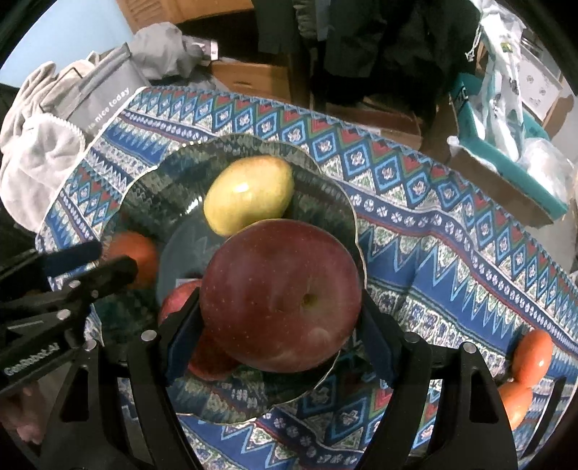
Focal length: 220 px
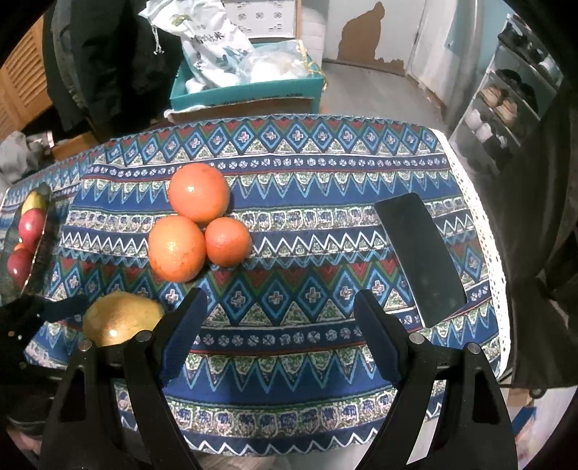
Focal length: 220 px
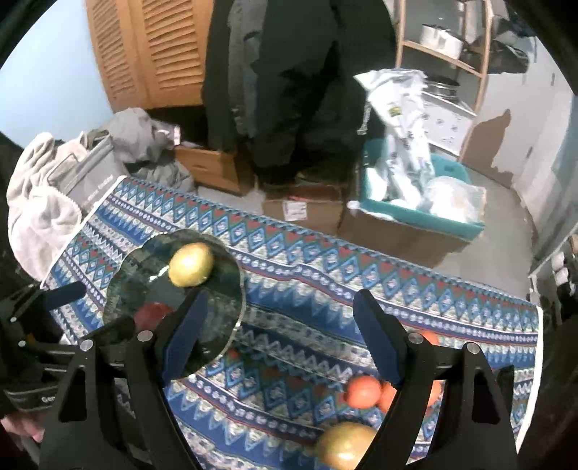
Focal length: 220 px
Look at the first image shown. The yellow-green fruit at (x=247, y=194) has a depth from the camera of 16 cm.
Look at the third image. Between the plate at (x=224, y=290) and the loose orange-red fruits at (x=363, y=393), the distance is 24 cm.
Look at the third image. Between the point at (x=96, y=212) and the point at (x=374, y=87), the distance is 70 cm.
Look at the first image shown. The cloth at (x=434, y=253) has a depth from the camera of 14 cm.
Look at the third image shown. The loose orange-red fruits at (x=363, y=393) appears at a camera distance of 19 cm.
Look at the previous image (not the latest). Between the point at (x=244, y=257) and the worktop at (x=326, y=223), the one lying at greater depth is the worktop at (x=326, y=223).
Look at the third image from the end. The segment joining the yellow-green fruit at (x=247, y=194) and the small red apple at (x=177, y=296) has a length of 9 cm.
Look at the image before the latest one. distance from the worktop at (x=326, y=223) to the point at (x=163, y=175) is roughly 22 cm
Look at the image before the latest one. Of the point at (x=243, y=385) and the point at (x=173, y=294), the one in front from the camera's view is the point at (x=243, y=385).
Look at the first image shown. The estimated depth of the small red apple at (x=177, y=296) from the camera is 13 cm.
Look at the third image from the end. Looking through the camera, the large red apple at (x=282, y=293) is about 8 cm away.
